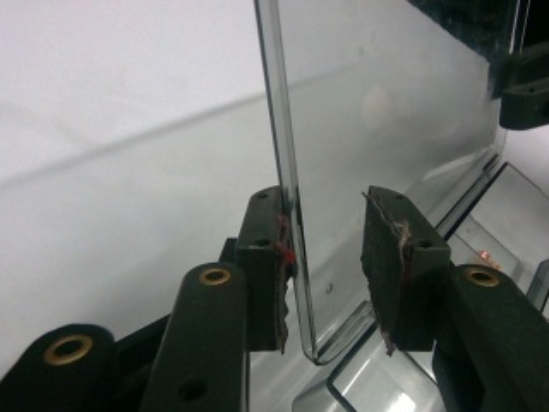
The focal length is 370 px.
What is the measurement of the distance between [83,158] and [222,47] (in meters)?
0.139

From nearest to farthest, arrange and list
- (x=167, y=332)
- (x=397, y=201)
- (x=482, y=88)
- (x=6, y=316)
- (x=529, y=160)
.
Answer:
(x=167, y=332)
(x=397, y=201)
(x=6, y=316)
(x=482, y=88)
(x=529, y=160)

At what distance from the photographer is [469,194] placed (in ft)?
0.609

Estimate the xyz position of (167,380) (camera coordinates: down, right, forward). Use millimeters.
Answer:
(24, -14, 51)

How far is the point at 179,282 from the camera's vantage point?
0.158 metres

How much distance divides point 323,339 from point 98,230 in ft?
0.353

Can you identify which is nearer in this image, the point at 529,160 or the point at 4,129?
the point at 4,129

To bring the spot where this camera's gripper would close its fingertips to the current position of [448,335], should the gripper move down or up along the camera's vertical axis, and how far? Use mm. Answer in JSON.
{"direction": "down", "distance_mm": 17}

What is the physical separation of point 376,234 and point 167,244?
0.107 meters

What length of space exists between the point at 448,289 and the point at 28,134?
0.191 metres

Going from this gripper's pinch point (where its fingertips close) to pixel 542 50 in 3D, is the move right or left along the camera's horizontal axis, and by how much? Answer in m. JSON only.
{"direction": "right", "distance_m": 0.130}

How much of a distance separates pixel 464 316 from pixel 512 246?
0.210 metres

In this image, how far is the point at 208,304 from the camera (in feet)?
0.213

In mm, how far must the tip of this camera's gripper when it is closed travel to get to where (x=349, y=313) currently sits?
29

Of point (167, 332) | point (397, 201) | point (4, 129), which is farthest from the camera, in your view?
point (4, 129)

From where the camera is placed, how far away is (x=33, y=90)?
19.5cm

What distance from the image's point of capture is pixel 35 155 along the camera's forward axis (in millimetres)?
173

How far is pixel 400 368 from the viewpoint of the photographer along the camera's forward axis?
16.3cm

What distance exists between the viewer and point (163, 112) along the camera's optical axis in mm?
213

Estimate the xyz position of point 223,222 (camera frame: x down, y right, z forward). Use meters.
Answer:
(0.008, -0.024, 0.182)

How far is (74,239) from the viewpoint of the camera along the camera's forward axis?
15.6cm

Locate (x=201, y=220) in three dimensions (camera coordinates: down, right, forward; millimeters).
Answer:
(7, -34, 179)

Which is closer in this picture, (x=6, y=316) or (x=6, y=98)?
(x=6, y=316)

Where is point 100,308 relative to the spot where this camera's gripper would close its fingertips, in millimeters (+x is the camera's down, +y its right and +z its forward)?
(31, -81, 30)

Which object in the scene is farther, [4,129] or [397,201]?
[4,129]

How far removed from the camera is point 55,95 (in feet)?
0.646

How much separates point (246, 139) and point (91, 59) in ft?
0.332
